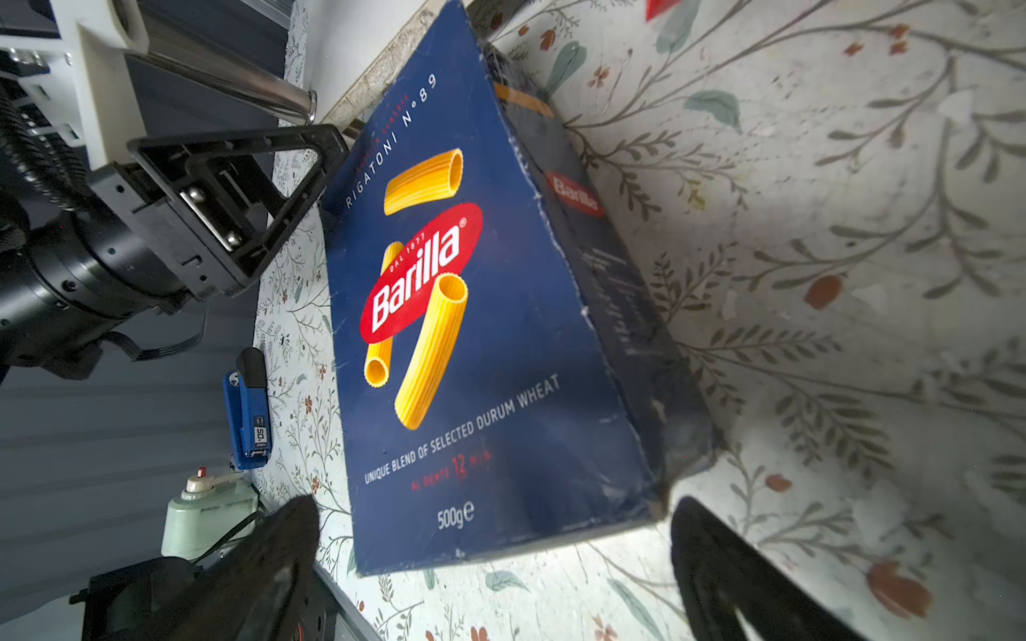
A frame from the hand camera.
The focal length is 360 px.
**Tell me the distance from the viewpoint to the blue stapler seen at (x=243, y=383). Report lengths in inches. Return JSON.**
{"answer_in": 18.6}

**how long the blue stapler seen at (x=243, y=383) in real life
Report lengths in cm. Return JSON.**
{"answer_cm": 14.5}

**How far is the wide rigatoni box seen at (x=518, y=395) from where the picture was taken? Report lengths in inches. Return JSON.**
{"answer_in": 4.2}

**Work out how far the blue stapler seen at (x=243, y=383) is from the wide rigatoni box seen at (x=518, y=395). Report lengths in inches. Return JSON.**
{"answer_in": 19.7}

